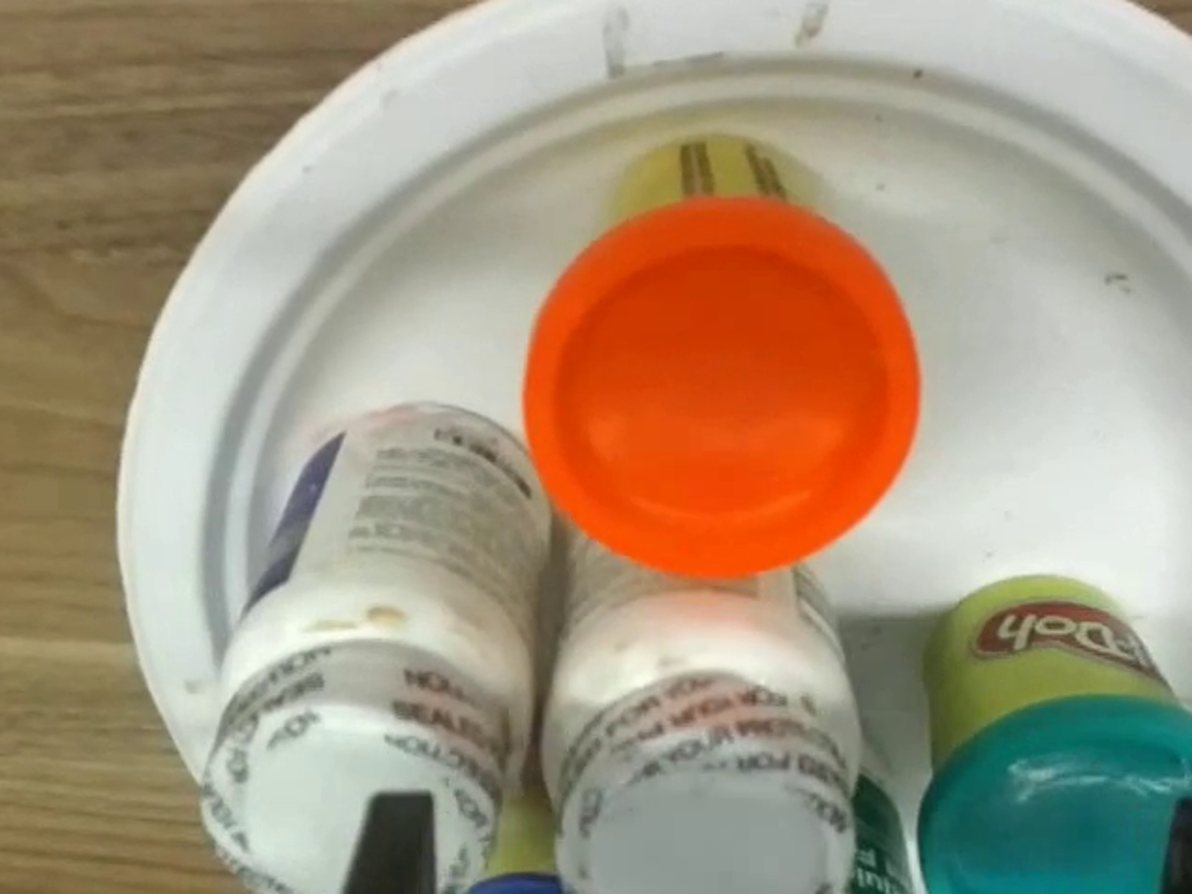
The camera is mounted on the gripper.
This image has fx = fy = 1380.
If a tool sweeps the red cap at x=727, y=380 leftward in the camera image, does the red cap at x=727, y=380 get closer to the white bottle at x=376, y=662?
Yes
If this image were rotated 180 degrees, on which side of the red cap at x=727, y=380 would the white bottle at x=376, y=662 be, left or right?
Right
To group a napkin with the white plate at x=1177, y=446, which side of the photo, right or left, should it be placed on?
Right
